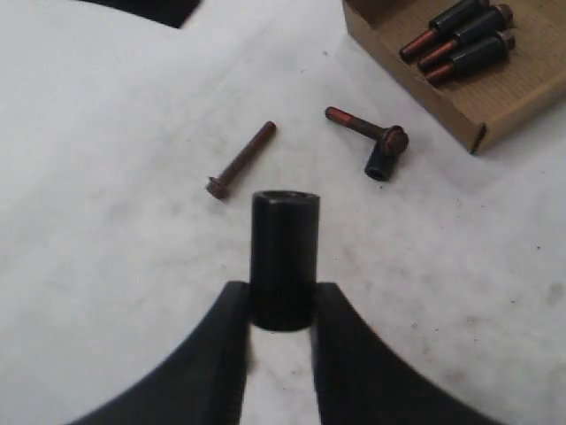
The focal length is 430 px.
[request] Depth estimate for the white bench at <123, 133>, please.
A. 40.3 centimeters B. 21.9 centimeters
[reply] A.
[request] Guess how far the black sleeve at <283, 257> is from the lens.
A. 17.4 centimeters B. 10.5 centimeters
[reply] B.
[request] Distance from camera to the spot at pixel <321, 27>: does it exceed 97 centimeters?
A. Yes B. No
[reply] B.
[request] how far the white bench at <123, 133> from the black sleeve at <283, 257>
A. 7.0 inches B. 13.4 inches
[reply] B.
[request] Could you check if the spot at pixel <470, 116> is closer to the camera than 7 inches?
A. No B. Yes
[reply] A.
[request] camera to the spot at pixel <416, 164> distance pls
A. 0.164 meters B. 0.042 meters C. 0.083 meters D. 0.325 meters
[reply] D.
